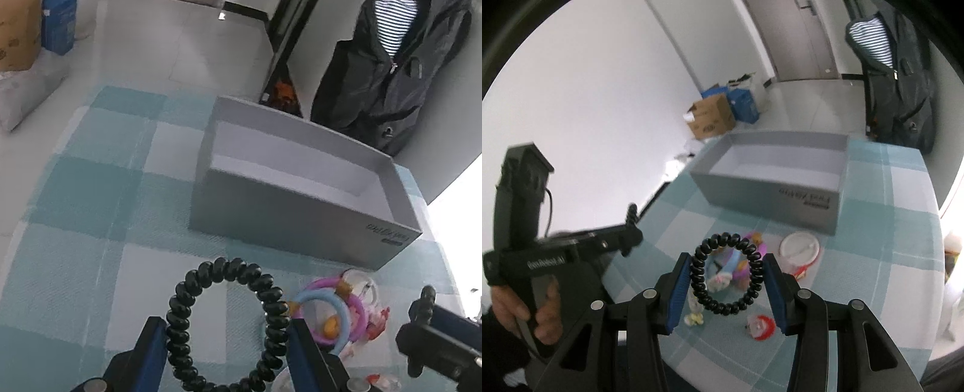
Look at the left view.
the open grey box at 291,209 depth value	21 cm
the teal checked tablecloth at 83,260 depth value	18 cm
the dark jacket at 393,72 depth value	50 cm
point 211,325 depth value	19 cm
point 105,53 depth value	121 cm
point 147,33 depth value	147 cm
